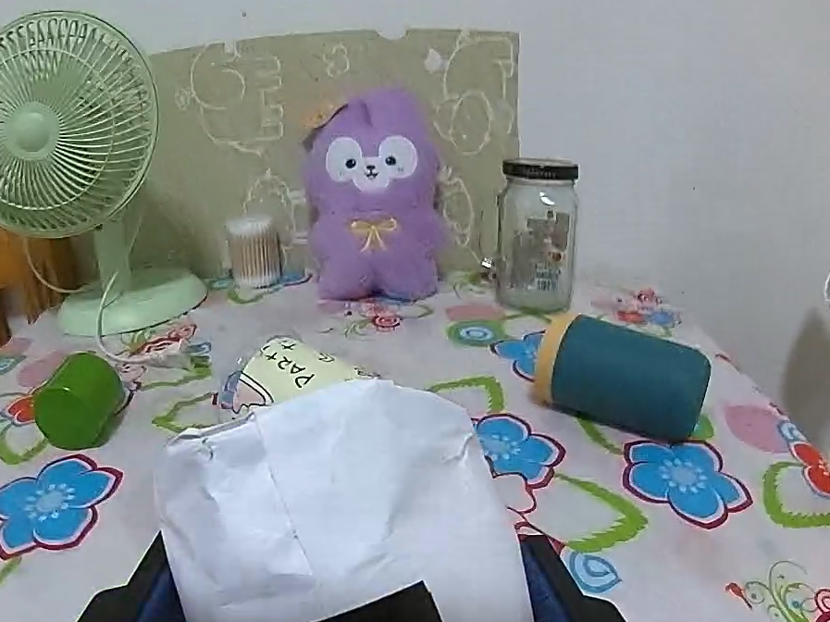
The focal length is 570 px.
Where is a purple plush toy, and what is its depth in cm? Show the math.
Position in the image: (377, 233)
Endpoints: (310, 201), (435, 190)
Size in pixels = sqrt((435 - 310)^2 + (201 - 190)^2) = 125 px
Physical size: about 12.9 cm
Depth = focal length * physical size / size in pixels = 570 * 12.9 / 125 = 58.8 cm
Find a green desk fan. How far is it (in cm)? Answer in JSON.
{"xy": [54, 104], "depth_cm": 39.7}
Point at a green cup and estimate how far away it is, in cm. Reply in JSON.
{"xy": [79, 400], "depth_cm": 33.3}
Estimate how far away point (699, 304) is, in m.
0.639
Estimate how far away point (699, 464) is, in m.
0.295
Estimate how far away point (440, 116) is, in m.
0.577
